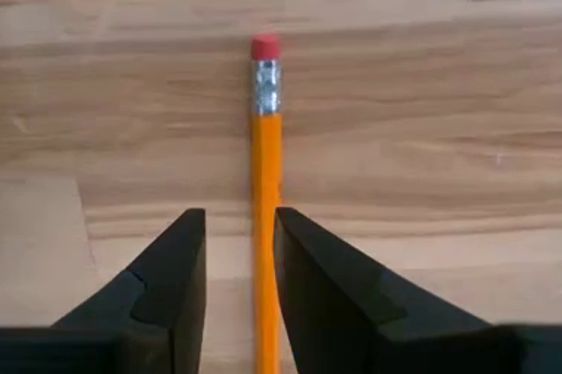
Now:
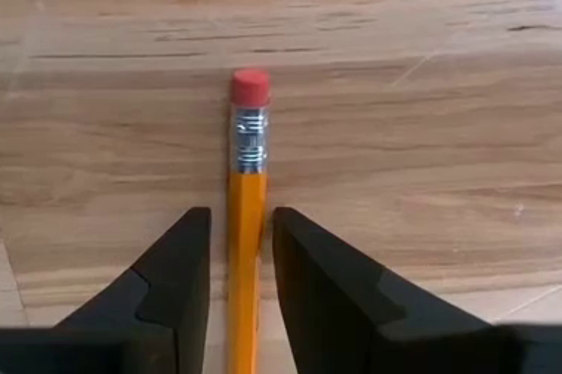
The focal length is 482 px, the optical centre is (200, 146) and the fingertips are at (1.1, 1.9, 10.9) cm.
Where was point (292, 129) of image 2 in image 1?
[301, 84]
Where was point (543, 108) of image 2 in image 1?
[507, 66]
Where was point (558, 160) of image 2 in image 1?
[528, 111]
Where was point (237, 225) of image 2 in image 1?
[259, 164]
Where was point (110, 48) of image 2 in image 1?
[162, 20]
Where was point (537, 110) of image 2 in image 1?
[502, 67]
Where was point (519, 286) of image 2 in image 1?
[510, 228]
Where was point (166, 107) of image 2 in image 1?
[203, 66]
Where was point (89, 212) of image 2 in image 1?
[145, 154]
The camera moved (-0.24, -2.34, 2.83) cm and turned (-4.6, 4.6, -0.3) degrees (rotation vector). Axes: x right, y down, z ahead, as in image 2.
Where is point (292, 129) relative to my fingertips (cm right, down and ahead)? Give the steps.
Match in image 1: (301, 84)
Lens distortion: small
With the camera's turn undone = (301, 84) rotated by (4.6, -4.6, 0.3) degrees = (263, 46)
Disparity in y = 46 - 129 = -83 px
Pixels from centre = 46 - 146 = -100 px
Depth = (focal length * move down - pixels from centre * move ahead) / disparity = (482 * (-2.34) - (-100) * 2.83) / (-83) = (-1127.88 - (-283)) / (-83) = -844.88 / (-83) = 10.2 cm
Right of the camera = (x - centre x) * depth / focal length = (292 - 200) * 10.2 / 482 = 1.9 cm
Down from the camera = (y - centre y) * depth / focal length = (129 - 146) * 10.2 / 482 = -0.4 cm
Offset = (right, down, depth) - fingertips = (1.9, -0.4, 10.2) - (1.1, 1.9, 10.9) = (0.8, -2.3, -0.7) cm
Between the fingers? no
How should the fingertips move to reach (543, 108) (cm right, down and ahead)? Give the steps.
Match in image 1: (507, 66)
Lens distortion: small
With the camera's turn undone = (507, 66) rotated by (4.6, -4.6, 0.3) degrees = (460, 32)
Disparity in x = 460 - 543 = -83 px
Pixels from centre = 460 - 200 = 260 px
Depth = (focal length * move right - pixels from centre * move ahead) / disparity = (482 * (-0.24) - 260 * 2.83) / (-83) = (-115.68 - 735.8) / (-83) = -851.48 / (-83) = 10.3 cm
Right of the camera = (x - centre x) * depth / focal length = (543 - 200) * 10.3 / 482 = 7.3 cm
Down from the camera = (y - centre y) * depth / focal length = (108 - 146) * 10.3 / 482 = -0.8 cm
Offset = (right, down, depth) - fingertips = (7.3, -0.8, 10.3) - (1.1, 1.9, 10.9) = (6.2, -2.7, -0.6) cm
Between the fingers? no
